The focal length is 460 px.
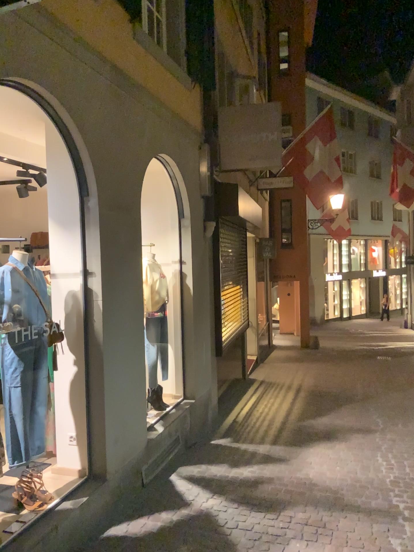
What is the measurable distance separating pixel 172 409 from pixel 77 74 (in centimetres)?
326

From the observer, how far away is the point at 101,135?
3361 mm

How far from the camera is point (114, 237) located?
348cm

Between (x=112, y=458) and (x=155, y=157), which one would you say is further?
(x=155, y=157)

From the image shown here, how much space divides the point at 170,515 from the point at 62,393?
116 centimetres

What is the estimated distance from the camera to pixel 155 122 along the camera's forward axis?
4.28m

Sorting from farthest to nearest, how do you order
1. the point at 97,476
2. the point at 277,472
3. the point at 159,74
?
1. the point at 159,74
2. the point at 277,472
3. the point at 97,476

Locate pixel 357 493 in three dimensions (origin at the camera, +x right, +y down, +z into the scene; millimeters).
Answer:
(1220, 1767, 3770)

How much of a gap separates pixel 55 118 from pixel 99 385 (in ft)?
6.15

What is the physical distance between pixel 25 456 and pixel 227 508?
1497 millimetres

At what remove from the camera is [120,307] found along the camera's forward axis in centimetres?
351

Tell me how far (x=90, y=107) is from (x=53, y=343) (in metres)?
1.65

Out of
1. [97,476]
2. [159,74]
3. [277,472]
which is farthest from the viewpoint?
[159,74]

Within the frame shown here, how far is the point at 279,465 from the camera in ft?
14.1

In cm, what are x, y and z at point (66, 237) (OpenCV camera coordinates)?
(-102, -28, 335)

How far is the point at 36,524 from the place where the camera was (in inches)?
109

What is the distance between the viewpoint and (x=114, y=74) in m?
3.50

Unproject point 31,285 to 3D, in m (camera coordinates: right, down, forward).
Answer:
(-1.12, 0.06, 2.96)

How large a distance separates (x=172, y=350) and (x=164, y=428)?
0.86m

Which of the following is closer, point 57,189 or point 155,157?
point 57,189

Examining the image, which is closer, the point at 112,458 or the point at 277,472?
the point at 112,458

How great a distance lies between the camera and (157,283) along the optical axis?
4841mm

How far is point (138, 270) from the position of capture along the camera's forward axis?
3.70 meters
